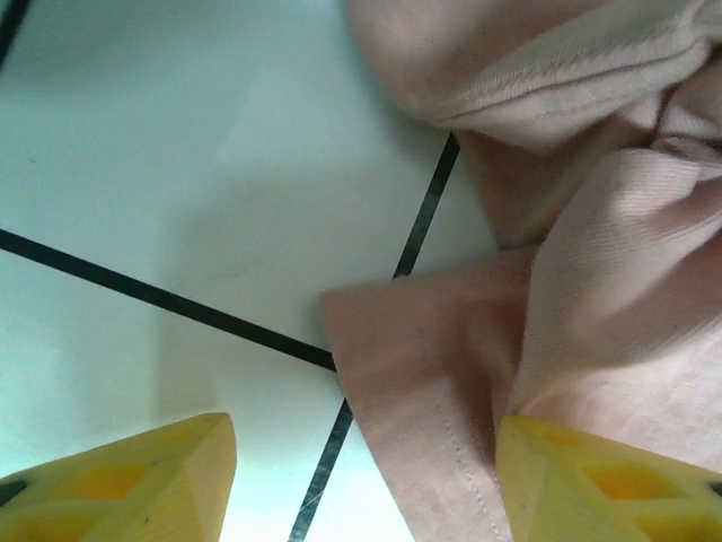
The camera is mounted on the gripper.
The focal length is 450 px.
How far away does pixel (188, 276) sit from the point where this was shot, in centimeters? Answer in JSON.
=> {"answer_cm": 10.1}
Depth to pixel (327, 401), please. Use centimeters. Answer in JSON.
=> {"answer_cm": 10.8}
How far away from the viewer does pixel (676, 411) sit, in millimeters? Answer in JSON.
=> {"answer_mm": 107}
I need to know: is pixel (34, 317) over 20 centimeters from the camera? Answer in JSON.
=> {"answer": false}
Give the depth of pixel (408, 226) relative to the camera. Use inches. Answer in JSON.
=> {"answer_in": 4.3}
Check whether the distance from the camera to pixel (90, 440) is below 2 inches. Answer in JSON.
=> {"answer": false}
